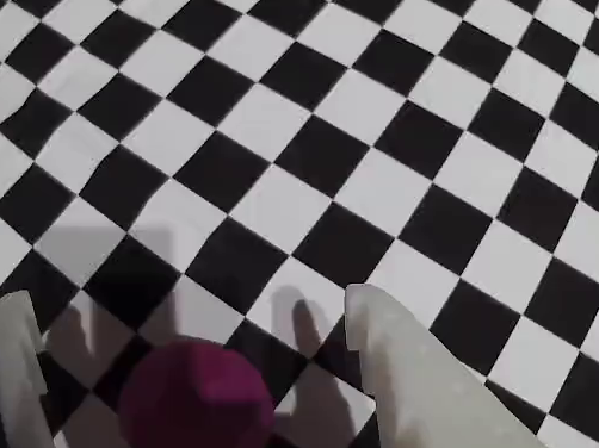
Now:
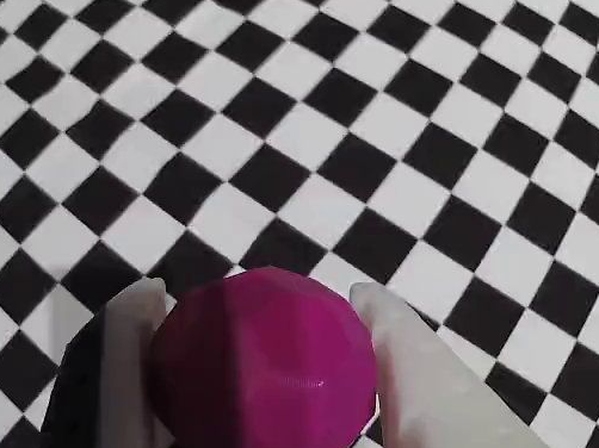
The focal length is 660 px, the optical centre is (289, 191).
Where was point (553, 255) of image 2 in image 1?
[551, 252]
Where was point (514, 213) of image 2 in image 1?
[506, 205]
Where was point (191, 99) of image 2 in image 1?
[134, 84]
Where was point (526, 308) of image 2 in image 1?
[522, 314]
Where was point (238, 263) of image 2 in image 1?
[184, 273]
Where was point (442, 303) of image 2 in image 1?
[426, 310]
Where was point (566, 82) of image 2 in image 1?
[562, 53]
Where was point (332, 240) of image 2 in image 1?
[293, 242]
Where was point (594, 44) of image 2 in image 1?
[592, 10]
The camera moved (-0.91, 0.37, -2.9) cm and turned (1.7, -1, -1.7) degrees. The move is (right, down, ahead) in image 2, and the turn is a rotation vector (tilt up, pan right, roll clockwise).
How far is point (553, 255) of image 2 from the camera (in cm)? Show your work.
In image 1: (551, 252)
Lens distortion: too large to triangulate
Depth by eye: about 19.3 cm
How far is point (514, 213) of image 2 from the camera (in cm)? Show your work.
In image 1: (506, 205)
Lens distortion: too large to triangulate
Depth by eye: about 20.1 cm
